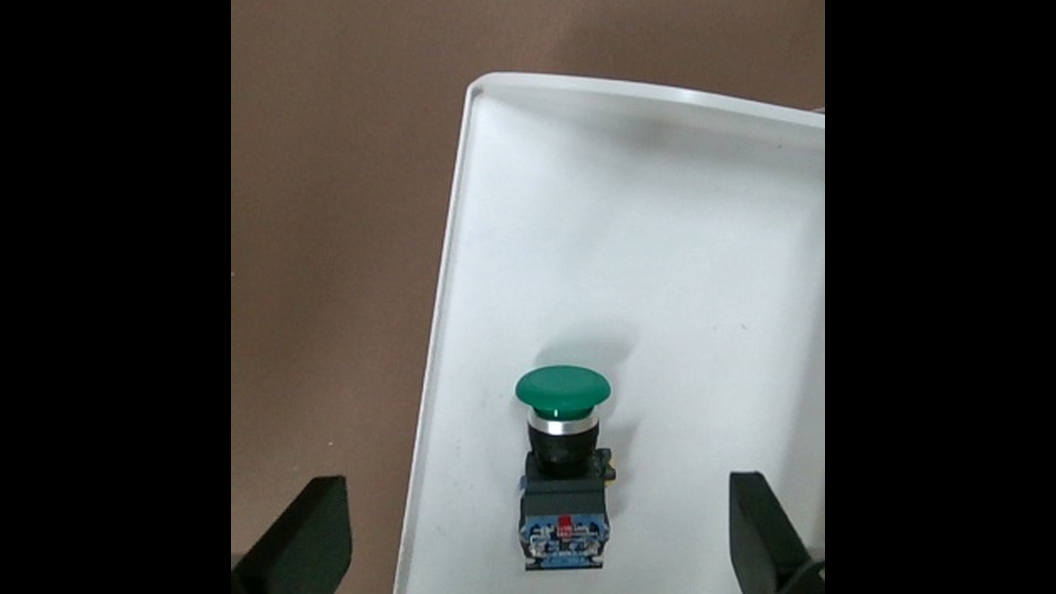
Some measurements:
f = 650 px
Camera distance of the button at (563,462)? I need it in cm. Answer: 25.7 cm
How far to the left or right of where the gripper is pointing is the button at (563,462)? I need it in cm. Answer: 0.4 cm to the right
